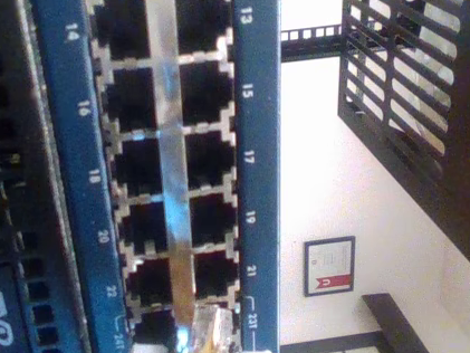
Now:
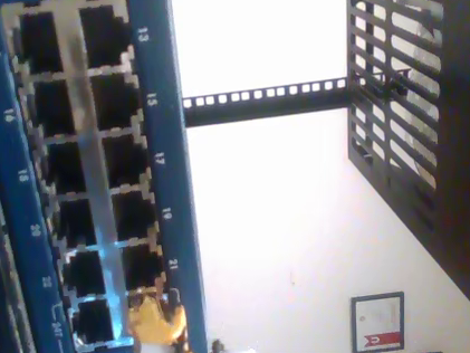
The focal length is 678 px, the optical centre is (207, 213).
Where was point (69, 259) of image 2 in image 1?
[136, 267]
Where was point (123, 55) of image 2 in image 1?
[220, 39]
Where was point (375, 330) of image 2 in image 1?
[326, 272]
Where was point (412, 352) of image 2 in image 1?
[361, 293]
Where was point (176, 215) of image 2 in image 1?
[261, 219]
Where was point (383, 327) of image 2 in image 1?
[334, 270]
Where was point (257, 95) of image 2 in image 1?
hidden
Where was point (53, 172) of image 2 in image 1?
[126, 172]
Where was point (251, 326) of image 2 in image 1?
hidden
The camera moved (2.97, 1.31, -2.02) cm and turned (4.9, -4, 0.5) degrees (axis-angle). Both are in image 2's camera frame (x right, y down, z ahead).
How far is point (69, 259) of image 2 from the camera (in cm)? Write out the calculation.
Match in image 1: (136, 267)
Lens distortion: small
Corrected for the turn = (136, 267) rotated by (-4.9, 4, -0.5) degrees = (184, 326)
Shift in x = 184 - 69 = 115 px
Pixels from centre = 184 - 207 = -23 px
Depth = (focal length * move right - pixels from centre * move ahead) / shift = (678 * 2.97 - (-23) * (-2.02)) / 115 = (2013.66 - 46.46) / 115 = 1967.2 / 115 = 17.1 cm
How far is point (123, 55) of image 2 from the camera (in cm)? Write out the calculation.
Match in image 1: (220, 39)
Lens distortion: small
Corrected for the turn = (220, 39) rotated by (-4.9, 4, -0.5) degrees = (266, 99)
Shift in x = 266 - 123 = 143 px
Pixels from centre = 266 - 207 = 59 px
Depth = (focal length * move right - pixels from centre * move ahead) / shift = (678 * 2.97 - 59 * (-2.02)) / 143 = (2013.66 - (-119.18)) / 143 = 2132.84 / 143 = 14.9 cm
